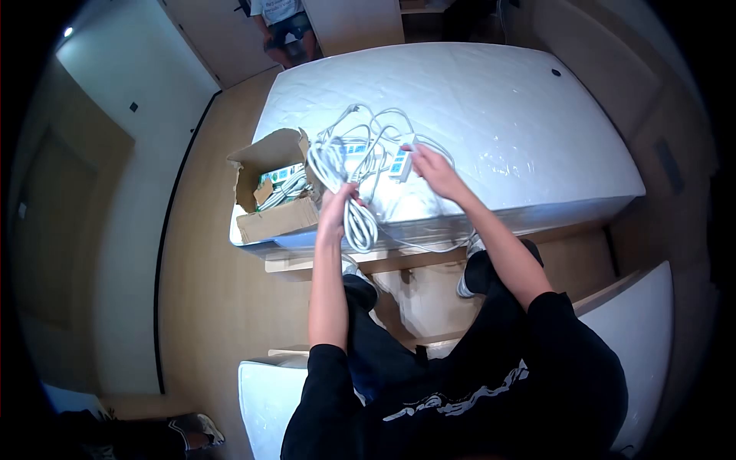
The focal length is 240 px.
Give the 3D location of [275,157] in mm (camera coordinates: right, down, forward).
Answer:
(-338, -263, 799)

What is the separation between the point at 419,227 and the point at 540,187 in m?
0.46

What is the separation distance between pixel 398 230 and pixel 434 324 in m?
0.51

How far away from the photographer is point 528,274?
313 mm

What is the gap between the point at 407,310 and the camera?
1005mm

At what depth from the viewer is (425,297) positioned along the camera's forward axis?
1.02 m

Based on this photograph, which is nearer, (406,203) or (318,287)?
(318,287)

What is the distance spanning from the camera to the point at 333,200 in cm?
41.9

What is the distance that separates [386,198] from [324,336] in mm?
465

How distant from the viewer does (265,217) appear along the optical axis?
25.50 inches

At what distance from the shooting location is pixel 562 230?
608 mm

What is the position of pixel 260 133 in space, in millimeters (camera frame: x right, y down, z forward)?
(-501, -451, 972)

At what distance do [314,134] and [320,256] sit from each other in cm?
62.2

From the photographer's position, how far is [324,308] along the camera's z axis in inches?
15.20

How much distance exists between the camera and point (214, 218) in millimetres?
1381

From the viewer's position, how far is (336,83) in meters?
0.94

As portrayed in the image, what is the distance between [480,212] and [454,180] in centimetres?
6.9

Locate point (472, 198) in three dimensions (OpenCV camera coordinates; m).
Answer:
(0.177, -0.051, 0.365)

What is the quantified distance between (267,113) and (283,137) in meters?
0.36
